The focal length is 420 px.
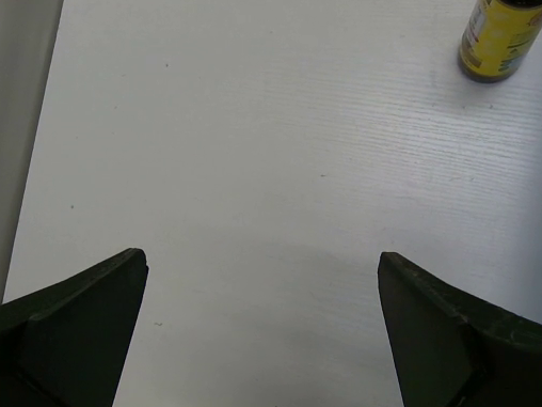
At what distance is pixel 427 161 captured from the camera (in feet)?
1.036

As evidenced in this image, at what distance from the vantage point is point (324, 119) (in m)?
0.342

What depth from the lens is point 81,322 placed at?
103mm

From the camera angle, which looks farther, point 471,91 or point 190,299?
point 190,299

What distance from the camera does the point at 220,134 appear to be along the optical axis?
0.370m

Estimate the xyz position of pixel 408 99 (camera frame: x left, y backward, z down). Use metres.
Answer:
(-0.106, -0.324, -0.080)

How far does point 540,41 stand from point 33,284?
493mm

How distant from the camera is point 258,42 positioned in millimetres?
365

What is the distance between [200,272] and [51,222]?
0.172 meters

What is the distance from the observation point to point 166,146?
1.264 ft

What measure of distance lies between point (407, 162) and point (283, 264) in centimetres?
12.6

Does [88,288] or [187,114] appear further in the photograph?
[187,114]

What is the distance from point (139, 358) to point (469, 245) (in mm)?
297

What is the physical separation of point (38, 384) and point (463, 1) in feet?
1.171

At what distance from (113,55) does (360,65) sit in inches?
9.44

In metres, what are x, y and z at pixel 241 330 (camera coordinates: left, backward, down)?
(0.025, -0.350, 0.107)

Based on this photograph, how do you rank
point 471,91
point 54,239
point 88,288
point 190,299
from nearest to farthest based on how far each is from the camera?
1. point 88,288
2. point 471,91
3. point 190,299
4. point 54,239

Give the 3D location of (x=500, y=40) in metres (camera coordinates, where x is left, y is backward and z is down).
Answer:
(-0.136, -0.246, -0.096)

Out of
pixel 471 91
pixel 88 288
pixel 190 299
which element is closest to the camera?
pixel 88 288

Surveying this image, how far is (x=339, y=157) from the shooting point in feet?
1.103

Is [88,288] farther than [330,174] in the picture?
No

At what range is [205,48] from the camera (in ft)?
1.250

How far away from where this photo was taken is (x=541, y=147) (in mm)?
293
